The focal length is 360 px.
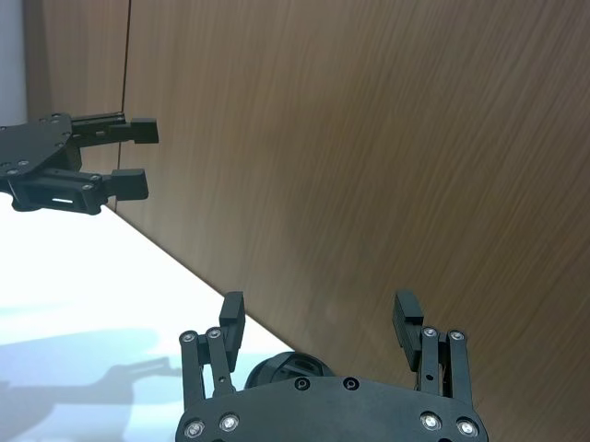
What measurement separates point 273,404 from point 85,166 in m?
0.73

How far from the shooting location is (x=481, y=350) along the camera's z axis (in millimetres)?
354

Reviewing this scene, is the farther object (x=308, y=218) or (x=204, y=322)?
(x=204, y=322)

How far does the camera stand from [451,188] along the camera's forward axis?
1.102ft

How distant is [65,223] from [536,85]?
2.198 feet

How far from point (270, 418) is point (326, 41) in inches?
14.25

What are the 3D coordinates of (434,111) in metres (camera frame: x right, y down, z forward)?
(0.126, -0.100, 0.329)

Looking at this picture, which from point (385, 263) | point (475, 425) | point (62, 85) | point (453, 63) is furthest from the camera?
point (62, 85)

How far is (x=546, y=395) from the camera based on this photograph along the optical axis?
1.083ft

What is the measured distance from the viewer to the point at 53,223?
59.6cm

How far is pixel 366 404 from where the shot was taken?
11.3 centimetres

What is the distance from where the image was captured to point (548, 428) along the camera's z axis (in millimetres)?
336

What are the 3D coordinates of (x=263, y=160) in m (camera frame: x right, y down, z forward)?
(-0.042, -0.076, 0.454)

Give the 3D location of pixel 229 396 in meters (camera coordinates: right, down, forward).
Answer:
(-0.021, 0.055, 0.113)

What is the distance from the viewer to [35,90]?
29.25 inches

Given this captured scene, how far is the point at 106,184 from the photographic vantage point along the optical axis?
238 millimetres

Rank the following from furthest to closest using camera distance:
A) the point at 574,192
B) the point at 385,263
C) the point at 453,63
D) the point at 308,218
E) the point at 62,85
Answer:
the point at 62,85, the point at 308,218, the point at 385,263, the point at 453,63, the point at 574,192

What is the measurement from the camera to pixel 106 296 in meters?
0.49

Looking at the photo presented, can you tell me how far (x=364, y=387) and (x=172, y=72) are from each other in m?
0.51

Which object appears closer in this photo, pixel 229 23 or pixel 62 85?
pixel 229 23

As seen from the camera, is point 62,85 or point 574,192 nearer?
point 574,192

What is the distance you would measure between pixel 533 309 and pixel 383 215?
0.16 m

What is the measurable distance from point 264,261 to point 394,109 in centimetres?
25.7
